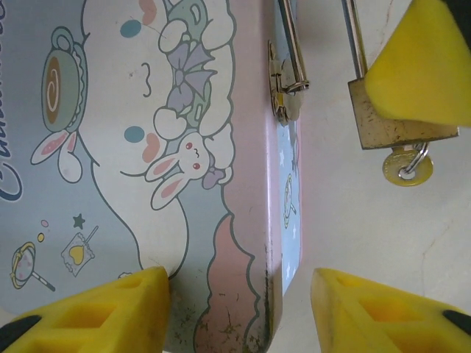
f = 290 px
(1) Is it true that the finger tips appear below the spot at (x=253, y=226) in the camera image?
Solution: yes
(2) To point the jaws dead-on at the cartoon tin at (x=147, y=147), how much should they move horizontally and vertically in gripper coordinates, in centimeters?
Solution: 3.0 cm to the left / 4.0 cm up
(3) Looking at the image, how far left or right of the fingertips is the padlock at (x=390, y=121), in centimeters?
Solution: 4.6 cm to the right
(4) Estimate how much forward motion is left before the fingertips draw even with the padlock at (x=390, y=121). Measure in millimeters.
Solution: 18 mm
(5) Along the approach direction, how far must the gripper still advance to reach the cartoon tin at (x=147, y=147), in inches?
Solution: 0.7 in
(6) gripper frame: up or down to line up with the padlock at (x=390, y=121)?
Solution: up
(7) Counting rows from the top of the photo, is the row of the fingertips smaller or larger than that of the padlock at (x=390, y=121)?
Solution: larger
